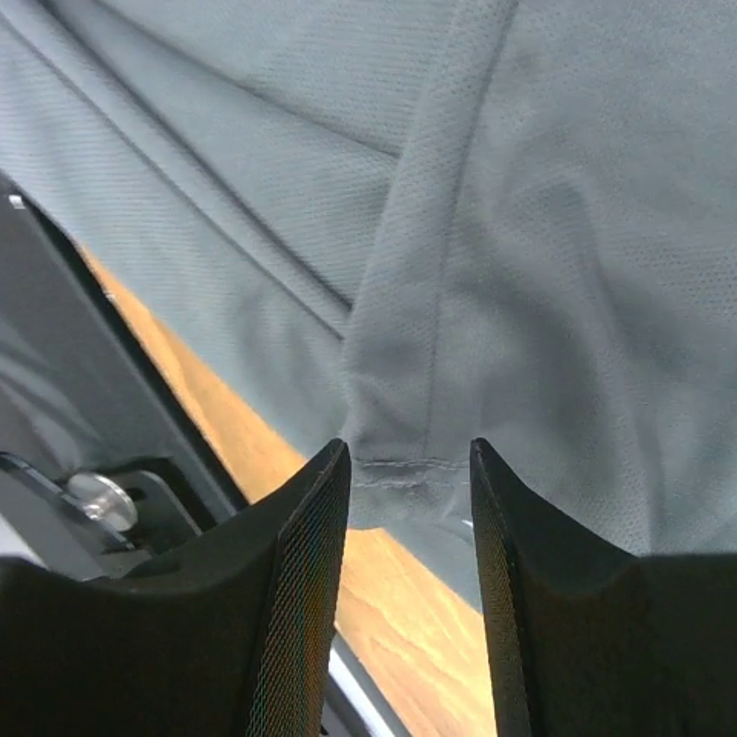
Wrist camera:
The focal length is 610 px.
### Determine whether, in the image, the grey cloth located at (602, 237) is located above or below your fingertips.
above

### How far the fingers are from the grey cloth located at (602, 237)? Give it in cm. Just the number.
6.8

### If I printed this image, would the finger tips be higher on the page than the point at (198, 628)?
yes

